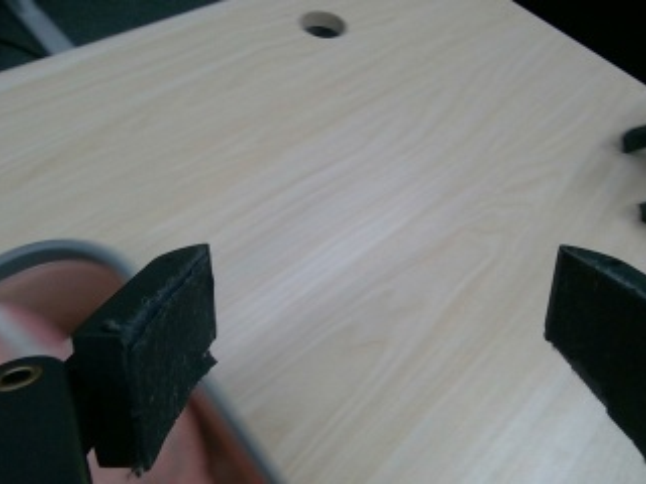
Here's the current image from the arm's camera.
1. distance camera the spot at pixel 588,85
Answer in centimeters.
46.6cm
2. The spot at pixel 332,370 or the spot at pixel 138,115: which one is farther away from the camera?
The spot at pixel 138,115
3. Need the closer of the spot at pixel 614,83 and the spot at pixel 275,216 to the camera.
The spot at pixel 275,216
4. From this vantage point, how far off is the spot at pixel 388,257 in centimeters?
31.7cm
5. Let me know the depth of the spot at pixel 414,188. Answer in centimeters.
35.6cm
